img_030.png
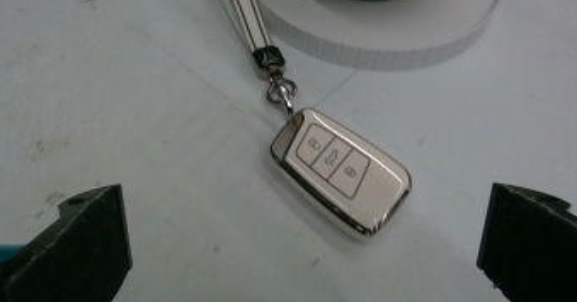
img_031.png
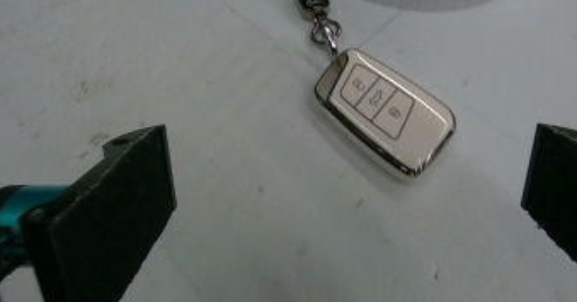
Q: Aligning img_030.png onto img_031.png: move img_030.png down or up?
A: up
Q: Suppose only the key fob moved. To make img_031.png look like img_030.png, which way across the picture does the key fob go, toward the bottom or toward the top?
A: toward the bottom
